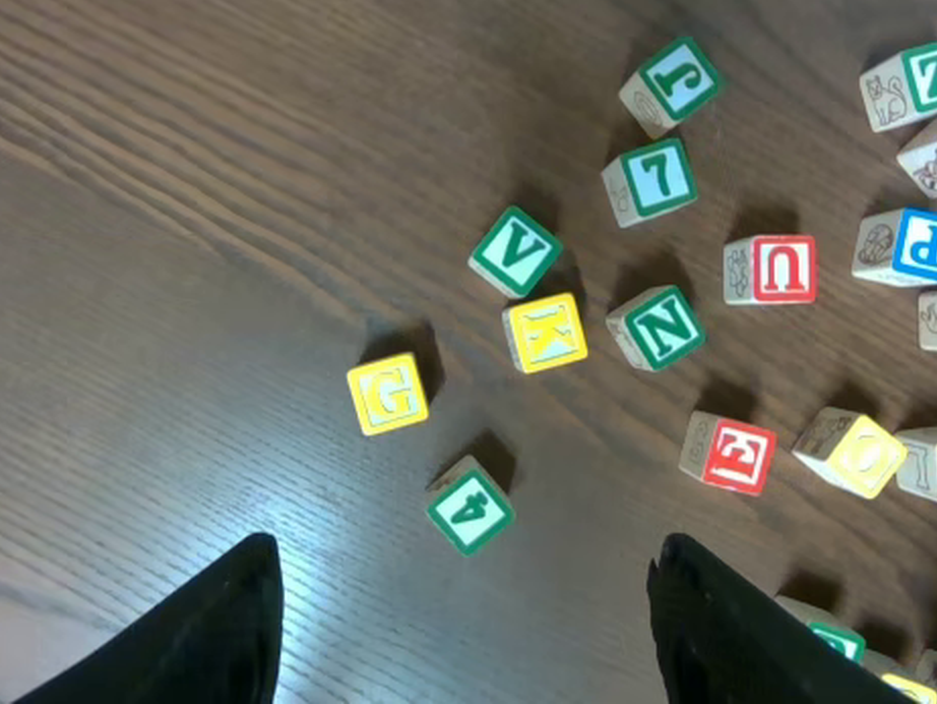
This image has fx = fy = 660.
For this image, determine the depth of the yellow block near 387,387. About 290 millimetres
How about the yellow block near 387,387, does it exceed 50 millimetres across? No
